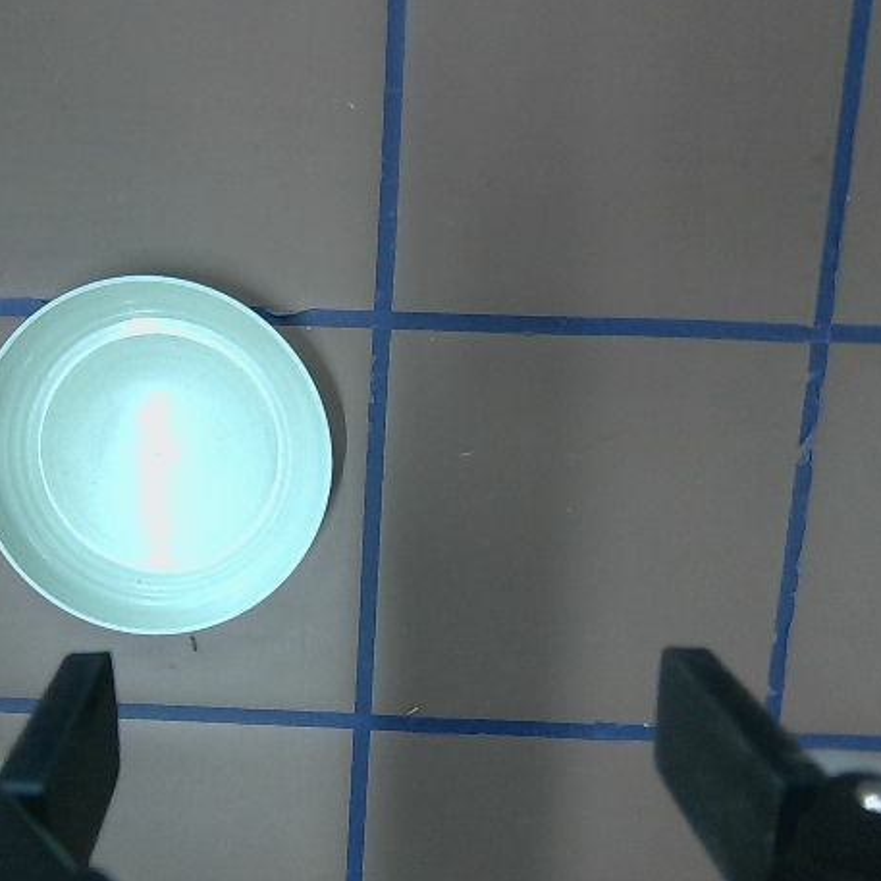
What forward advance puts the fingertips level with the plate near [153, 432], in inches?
Approximately 13.7 in
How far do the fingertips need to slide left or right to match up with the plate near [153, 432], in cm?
Left: 11.4 cm
